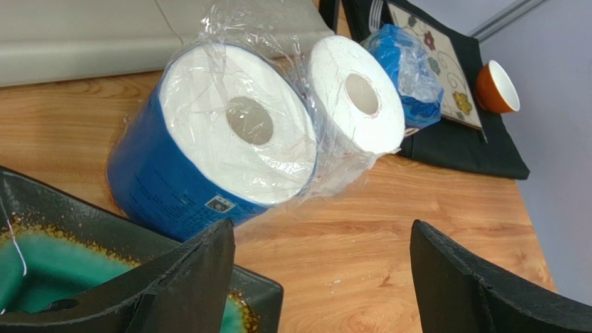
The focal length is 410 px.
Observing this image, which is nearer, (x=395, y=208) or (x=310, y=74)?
(x=310, y=74)

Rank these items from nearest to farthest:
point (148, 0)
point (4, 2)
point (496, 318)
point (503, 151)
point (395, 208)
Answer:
point (496, 318) → point (4, 2) → point (148, 0) → point (395, 208) → point (503, 151)

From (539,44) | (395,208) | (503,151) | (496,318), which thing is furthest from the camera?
(539,44)

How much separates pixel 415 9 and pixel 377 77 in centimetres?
48.5

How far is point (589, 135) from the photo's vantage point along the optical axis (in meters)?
0.744

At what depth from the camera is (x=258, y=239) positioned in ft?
1.160

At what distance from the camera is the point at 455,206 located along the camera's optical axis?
60.6cm

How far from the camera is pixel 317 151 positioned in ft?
0.939

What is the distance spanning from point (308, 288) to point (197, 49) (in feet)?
0.741

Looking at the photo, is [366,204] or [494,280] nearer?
[494,280]

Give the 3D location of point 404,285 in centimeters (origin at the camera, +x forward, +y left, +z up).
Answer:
(45.4, -12.5, -13.7)

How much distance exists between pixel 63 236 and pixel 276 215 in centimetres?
17.8

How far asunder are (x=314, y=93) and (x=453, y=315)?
8.70 inches

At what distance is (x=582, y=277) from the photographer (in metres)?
0.711

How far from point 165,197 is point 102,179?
2.72 inches

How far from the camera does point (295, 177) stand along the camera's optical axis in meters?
0.261

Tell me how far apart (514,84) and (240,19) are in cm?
72.0

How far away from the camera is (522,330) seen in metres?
0.063

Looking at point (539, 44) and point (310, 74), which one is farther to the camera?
point (539, 44)

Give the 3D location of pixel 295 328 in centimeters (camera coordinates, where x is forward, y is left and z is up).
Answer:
(34.0, 0.1, -13.8)

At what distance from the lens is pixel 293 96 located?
0.292 meters

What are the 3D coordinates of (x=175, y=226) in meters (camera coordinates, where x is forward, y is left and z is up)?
(0.271, 0.078, -0.039)

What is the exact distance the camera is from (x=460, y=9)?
0.868 m
